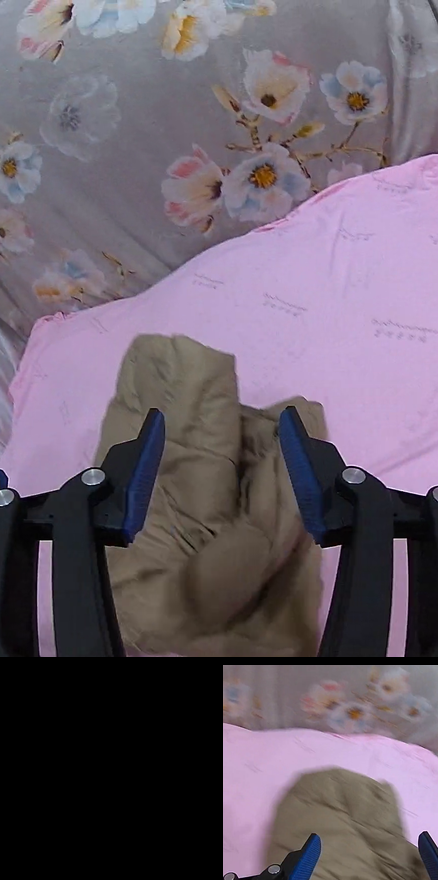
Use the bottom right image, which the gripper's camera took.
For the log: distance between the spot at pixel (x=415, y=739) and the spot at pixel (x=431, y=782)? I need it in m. That's roughly 0.300 metres.
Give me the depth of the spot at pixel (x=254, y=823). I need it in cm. 38.3 centimetres.
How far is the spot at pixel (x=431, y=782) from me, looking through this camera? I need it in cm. That's 71.3 centimetres.
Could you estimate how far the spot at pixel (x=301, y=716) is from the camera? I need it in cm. Depth: 76.6 centimetres.
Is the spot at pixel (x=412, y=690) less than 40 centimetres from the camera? Nope
